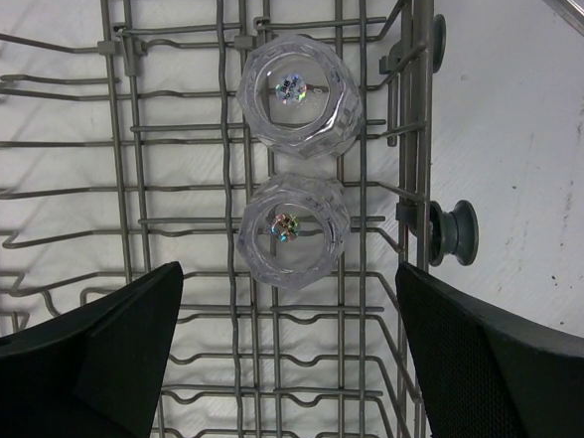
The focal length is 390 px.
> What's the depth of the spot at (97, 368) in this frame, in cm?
8.5 cm
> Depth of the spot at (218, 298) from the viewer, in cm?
26.2 cm
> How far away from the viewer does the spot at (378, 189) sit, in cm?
24.6 cm
